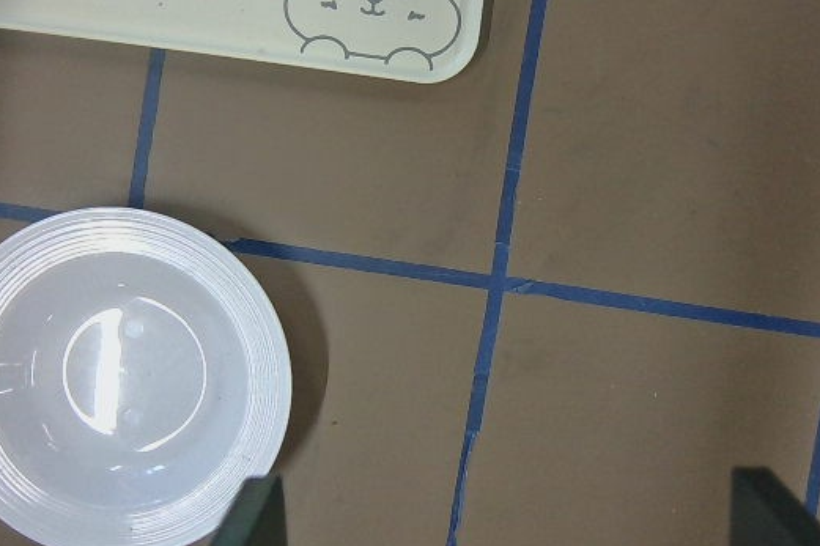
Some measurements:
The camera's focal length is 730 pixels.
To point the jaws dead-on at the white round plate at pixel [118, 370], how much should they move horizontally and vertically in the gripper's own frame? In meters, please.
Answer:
left: 0.233 m, down: 0.068 m
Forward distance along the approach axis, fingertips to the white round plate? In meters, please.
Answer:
0.319 m
